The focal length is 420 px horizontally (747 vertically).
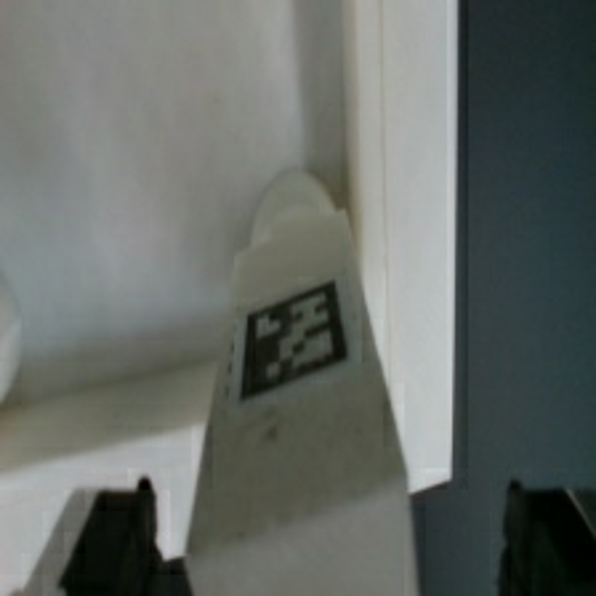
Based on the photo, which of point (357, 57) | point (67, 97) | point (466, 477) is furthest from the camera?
point (466, 477)

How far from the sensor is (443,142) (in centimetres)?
12.0

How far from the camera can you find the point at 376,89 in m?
0.12

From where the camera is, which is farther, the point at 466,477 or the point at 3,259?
the point at 466,477

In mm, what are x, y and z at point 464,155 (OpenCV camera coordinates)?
(58, -28, 152)

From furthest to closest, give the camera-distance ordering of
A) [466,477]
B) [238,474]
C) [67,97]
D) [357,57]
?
[466,477]
[67,97]
[357,57]
[238,474]

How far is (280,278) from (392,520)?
0.157ft

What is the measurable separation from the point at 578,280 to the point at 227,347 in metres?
0.14

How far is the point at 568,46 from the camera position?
5.77 inches

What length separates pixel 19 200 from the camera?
14.2 centimetres

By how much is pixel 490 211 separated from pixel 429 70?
0.185 feet

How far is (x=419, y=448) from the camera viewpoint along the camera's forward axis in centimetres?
14.1

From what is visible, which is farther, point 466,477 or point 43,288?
point 466,477

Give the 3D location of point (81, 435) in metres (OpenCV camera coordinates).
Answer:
(-0.074, 0.027, 0.142)

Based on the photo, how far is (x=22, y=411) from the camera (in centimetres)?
15.4

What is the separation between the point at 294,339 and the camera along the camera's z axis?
8.7 cm

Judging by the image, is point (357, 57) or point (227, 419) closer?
point (227, 419)

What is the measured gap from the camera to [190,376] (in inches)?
6.08

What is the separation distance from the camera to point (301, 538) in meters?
0.06

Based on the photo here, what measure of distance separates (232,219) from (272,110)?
0.085 ft

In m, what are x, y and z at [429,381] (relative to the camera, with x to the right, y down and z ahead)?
(0.041, 0.016, 0.136)

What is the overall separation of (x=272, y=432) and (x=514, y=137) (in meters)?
0.12

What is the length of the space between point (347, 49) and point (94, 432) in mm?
109
